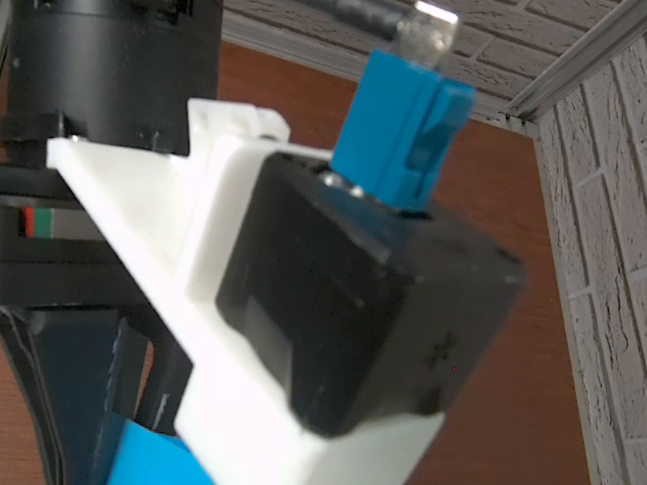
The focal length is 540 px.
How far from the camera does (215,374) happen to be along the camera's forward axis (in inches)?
3.28

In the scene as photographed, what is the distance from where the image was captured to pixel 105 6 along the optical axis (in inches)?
5.25

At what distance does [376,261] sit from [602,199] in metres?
0.777

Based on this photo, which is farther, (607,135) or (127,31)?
(607,135)

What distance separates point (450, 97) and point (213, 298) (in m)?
0.047

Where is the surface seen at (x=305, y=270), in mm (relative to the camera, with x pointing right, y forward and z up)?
(-3, 78, -4)

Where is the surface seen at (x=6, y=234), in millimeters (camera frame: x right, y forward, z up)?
(-77, 122, 2)

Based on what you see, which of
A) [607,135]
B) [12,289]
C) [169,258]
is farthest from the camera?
[607,135]

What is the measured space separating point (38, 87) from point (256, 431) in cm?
10.2

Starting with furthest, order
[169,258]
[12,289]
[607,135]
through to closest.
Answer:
[607,135] → [12,289] → [169,258]

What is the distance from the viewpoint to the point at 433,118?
0.272 ft

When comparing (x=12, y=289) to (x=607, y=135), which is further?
(x=607, y=135)

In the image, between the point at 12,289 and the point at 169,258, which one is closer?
the point at 169,258

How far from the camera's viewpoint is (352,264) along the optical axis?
7.3cm

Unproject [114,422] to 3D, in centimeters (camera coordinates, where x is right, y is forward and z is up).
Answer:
(-6.5, 15.5, -5.1)

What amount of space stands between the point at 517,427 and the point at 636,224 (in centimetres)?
27.9

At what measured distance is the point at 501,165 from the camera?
2.586 feet

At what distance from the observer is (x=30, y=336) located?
135 millimetres

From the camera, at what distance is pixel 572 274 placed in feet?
2.546

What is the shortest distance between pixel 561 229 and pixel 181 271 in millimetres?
796

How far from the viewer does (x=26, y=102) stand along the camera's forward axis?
13.2 cm

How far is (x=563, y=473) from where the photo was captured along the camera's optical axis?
0.631m
